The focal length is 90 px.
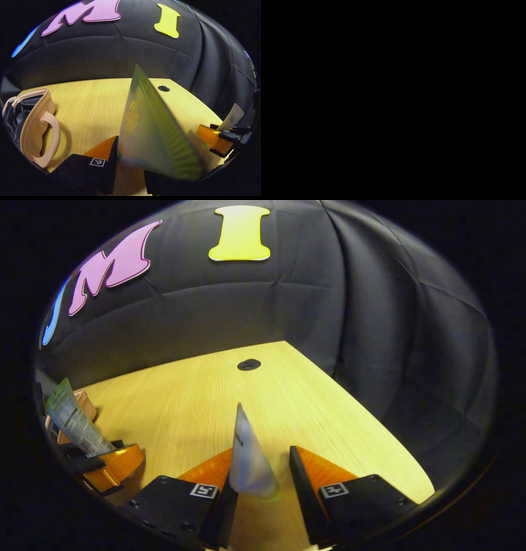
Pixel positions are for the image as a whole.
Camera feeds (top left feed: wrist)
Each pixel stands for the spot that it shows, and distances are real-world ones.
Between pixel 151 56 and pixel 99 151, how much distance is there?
424mm

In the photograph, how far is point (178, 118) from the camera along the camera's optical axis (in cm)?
21.6

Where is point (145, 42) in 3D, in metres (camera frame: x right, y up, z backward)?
(0.064, 0.270, -0.304)

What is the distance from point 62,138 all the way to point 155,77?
494 millimetres

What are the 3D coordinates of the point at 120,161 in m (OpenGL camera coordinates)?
(-0.011, -0.085, -0.078)

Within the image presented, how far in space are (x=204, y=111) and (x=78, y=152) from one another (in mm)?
413

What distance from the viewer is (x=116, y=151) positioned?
9.4cm

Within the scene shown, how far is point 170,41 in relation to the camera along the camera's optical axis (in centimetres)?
31.0

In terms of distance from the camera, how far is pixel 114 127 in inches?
7.17

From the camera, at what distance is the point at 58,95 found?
0.261 metres

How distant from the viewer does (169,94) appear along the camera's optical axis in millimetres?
325

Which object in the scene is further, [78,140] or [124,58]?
[124,58]

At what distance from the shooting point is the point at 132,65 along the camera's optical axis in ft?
1.240

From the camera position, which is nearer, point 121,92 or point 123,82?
point 121,92

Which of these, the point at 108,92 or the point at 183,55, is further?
the point at 183,55

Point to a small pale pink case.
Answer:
[35, 125]

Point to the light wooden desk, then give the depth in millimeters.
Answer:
(87, 109), 224 millimeters

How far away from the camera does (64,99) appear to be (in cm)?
24.7

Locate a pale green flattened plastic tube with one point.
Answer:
(152, 131)
